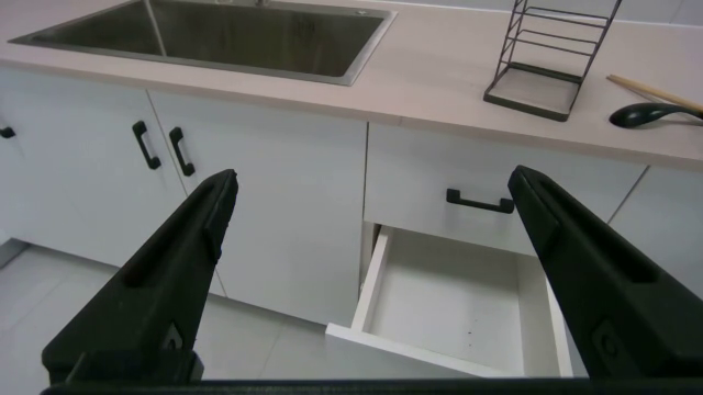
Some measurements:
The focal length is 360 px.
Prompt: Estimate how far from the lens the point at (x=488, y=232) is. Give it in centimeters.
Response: 60.0

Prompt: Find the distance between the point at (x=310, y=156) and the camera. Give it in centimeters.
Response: 59.0

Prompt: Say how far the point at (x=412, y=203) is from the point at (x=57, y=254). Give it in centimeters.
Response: 125.2

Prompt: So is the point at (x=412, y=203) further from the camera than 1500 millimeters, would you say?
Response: No.

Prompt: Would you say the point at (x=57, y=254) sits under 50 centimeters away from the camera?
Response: No.

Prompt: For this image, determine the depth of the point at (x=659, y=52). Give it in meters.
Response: 0.704

